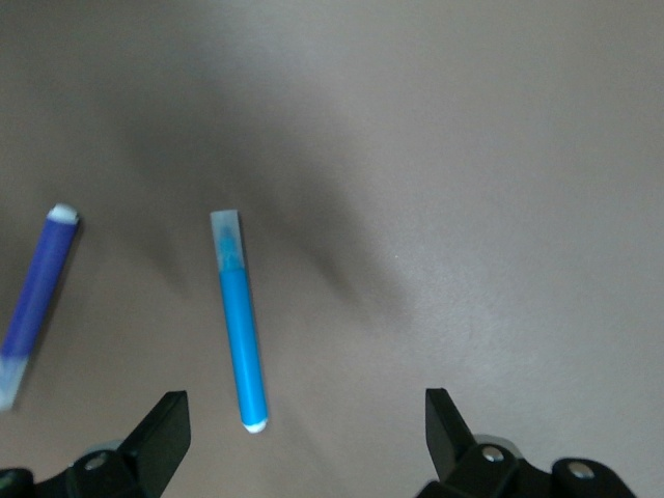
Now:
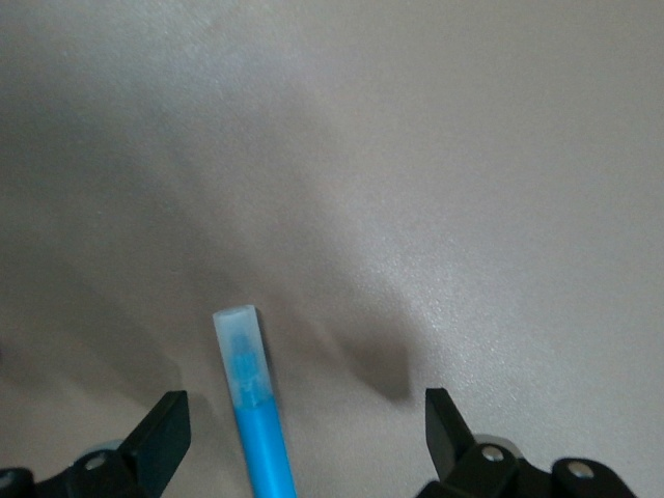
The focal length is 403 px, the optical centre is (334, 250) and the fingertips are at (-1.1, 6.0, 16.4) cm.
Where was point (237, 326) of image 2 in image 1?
[224, 220]
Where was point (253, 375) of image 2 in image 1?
[231, 251]
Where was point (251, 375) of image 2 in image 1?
[230, 251]
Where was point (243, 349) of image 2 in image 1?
[226, 235]
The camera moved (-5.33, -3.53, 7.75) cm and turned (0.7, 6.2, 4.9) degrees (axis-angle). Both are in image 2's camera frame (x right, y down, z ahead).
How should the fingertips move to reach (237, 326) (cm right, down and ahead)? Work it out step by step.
Match in image 1: (224, 220)
Lens distortion: small
Without the rotation = (224, 220) rotated by (-0.7, -6.2, -4.9) degrees = (174, 236)
Disparity in y = 236 - 326 = -90 px
Pixels from centre = 236 - 250 = -14 px
Depth = (focal length · move down - pixels from centre · move ahead) / disparity = (403 · (-3.53) - (-14) · 7.75) / (-90) = (-1422.59 - (-108.5)) / (-90) = -1314.09 / (-90) = 14.6 cm
Right of the camera = (x - centre x) · depth / focal length = (237 - 334) · 14.6 / 403 = -3.5 cm
Down from the camera = (y - centre y) · depth / focal length = (326 - 250) · 14.6 / 403 = 2.8 cm
Offset = (right, down, depth) - fingertips = (-3.5, 2.8, 14.6) - (-1.1, 6.0, 16.4) = (-2.4, -3.2, -1.8) cm
Between the fingers? no
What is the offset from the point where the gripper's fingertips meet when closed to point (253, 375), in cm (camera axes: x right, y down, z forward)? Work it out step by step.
Match in image 1: (231, 251)
Lens distortion: small
Without the rotation = (231, 251) rotated by (-0.7, -6.2, -4.9) degrees = (184, 267)
Disparity in y = 267 - 375 = -108 px
Pixels from centre = 267 - 250 = 17 px
Depth = (focal length · move down - pixels from centre · move ahead) / disparity = (403 · (-3.53) - 17 · 7.75) / (-108) = (-1422.59 - 131.75) / (-108) = -1554.34 / (-108) = 14.4 cm
Right of the camera = (x - centre x) · depth / focal length = (253 - 334) · 14.4 / 403 = -2.9 cm
Down from the camera = (y - centre y) · depth / focal length = (375 - 250) · 14.4 / 403 = 4.5 cm
Offset = (right, down, depth) - fingertips = (-2.9, 4.5, 14.4) - (-1.1, 6.0, 16.4) = (-1.8, -1.5, -2.0) cm
Between the fingers? maybe
